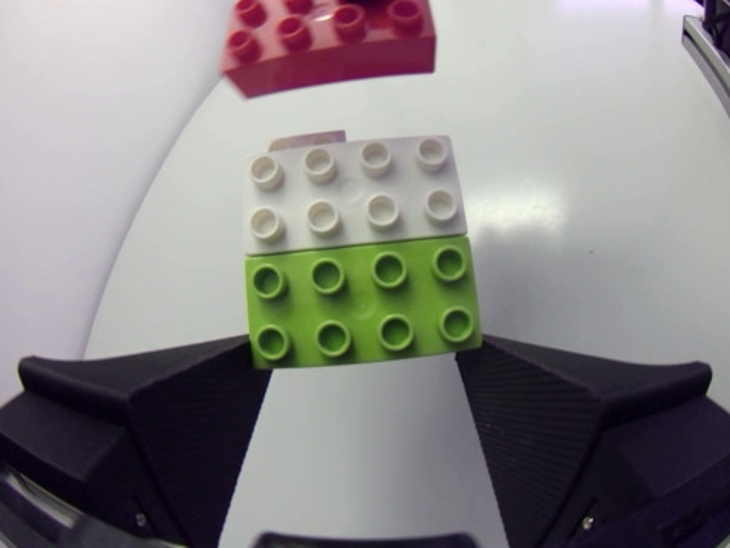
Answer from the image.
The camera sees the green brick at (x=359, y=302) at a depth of 97 millimetres.
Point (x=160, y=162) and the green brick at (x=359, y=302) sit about 702 millimetres from each other.
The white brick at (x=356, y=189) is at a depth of 102 millimetres.
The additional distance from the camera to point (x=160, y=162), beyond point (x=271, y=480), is 384 millimetres.
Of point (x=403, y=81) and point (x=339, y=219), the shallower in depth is point (x=339, y=219).
